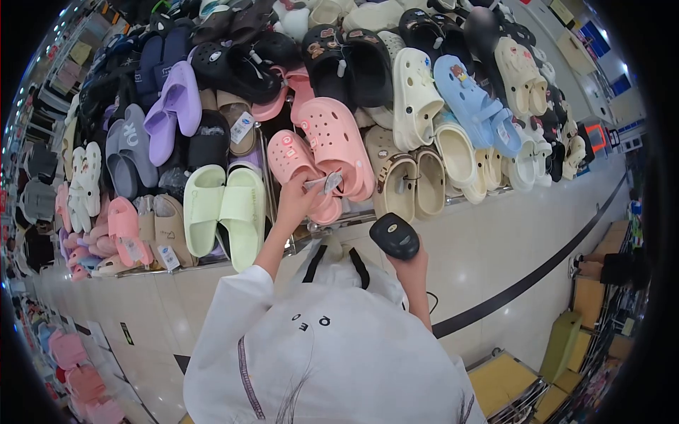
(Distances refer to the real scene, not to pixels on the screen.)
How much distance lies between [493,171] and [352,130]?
17.93 inches

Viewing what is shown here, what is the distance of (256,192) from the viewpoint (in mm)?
489

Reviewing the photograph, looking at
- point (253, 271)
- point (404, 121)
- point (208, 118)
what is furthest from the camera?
point (208, 118)

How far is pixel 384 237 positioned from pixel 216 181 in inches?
16.64

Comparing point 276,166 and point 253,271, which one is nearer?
point 253,271

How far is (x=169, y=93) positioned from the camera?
1.389 ft

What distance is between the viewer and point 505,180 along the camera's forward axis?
58.1cm

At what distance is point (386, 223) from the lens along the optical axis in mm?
393

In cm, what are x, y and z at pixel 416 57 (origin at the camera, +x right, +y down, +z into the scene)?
(19.7, -34.5, 35.7)

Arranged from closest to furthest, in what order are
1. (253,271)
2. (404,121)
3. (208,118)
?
(253,271) < (404,121) < (208,118)

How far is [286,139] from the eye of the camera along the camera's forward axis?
49.0 centimetres

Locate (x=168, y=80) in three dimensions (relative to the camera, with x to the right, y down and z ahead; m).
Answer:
(-0.397, -0.335, 0.358)

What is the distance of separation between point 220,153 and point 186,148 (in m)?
0.095

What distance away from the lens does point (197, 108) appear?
39.1 centimetres

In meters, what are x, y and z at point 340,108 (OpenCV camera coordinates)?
(0.029, -0.224, 0.428)

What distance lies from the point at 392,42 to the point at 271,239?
22.35 inches

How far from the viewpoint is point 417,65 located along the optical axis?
36.2 cm

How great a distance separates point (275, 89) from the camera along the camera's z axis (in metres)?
0.481

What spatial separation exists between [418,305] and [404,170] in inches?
12.70

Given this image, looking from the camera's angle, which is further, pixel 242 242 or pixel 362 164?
pixel 242 242

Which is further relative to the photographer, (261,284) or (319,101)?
(319,101)

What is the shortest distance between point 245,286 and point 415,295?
293mm

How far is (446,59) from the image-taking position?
0.349m
